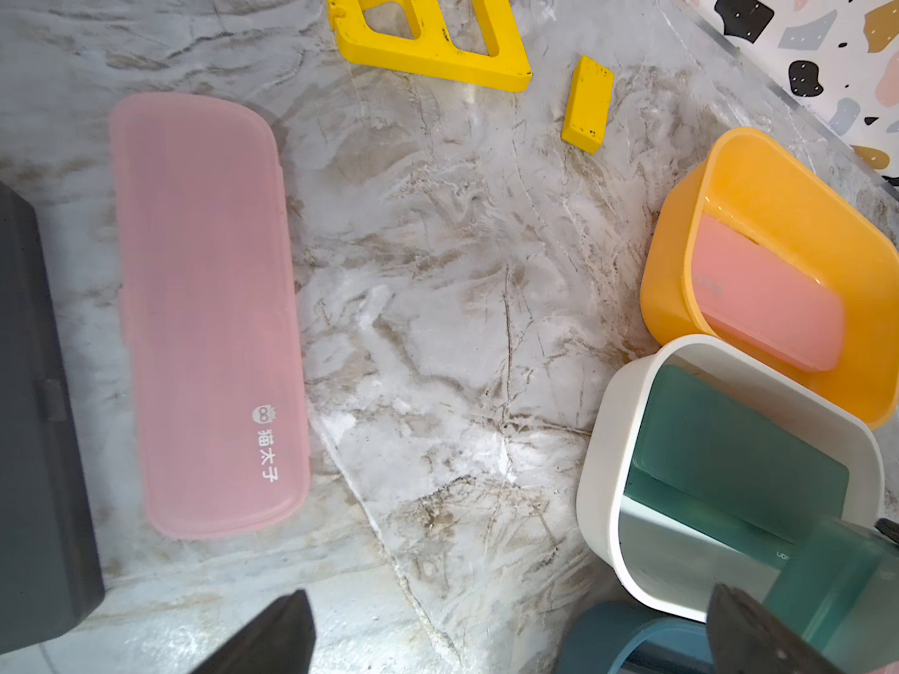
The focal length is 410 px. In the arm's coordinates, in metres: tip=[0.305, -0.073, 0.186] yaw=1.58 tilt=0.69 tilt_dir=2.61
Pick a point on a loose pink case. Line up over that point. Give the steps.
Loose pink case: at (204, 316)
Spot straight below the gripper: (403, 495)
Offset right in the image ≈ -0.105 m
Offset up in the image ≈ 0.094 m
Image right, in the arm's axes = (cos(yaw), sin(yaw)) = (cos(1.58), sin(1.58)) = (-0.009, 1.000)
Image up, in the arm's axes = (-sin(yaw), cos(yaw)) = (-1.000, -0.009)
Move = offset right × image right + offset up × image up = -0.105 × (-0.009, 1.000) + 0.094 × (-1.000, -0.009) = (-0.093, -0.106) m
New position = tip + move = (0.305, -0.073) + (-0.093, -0.106) = (0.212, -0.179) m
Length of the move = √((-0.093)² + (-0.106)²) = 0.141 m
Lined up to begin with (within 0.02 m)? 0.141 ≥ 0.02, so no
